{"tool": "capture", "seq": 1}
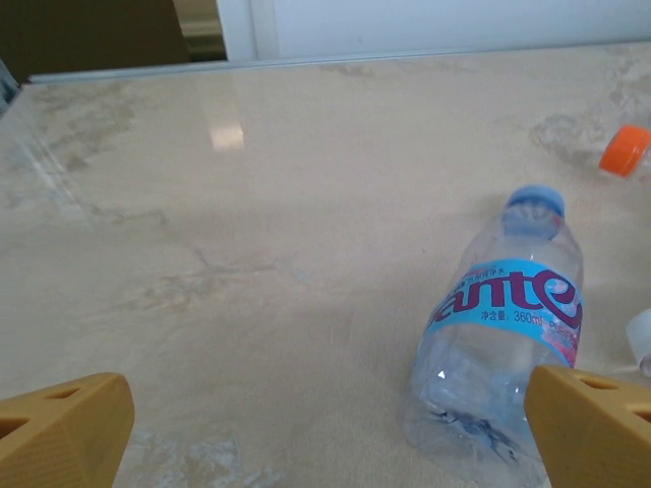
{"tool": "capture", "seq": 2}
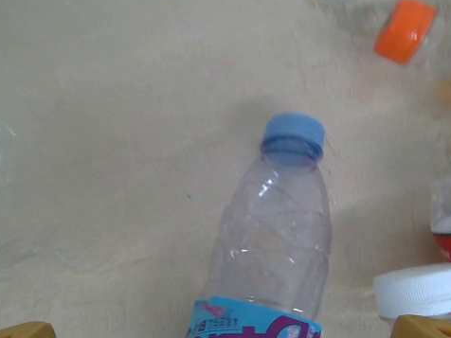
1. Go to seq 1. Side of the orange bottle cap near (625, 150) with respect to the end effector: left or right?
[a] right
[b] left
[a]
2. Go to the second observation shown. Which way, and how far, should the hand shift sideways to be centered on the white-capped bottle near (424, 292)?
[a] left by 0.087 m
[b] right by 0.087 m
[b]
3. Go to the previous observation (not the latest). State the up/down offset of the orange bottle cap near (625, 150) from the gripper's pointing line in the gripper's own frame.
up by 0.017 m
